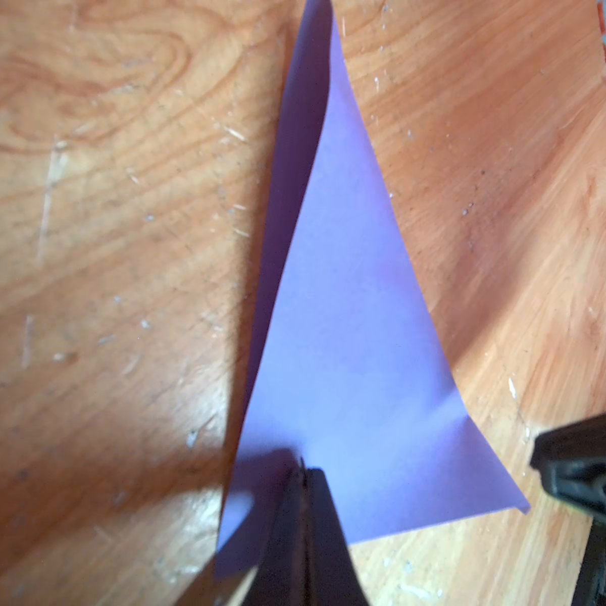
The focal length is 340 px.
Q: What's the horizontal offset of the paper @ x=350, y=315 from the tool tip in this view?
A: right 1.5 cm
Q: Based on the wrist camera, what up or down move of the end effector aligns it with the paper @ x=350, y=315?
A: up 3.5 cm
Q: Along the tool's pointing axis, how far past the tip is the paper @ x=350, y=315?
A: 3.0 cm
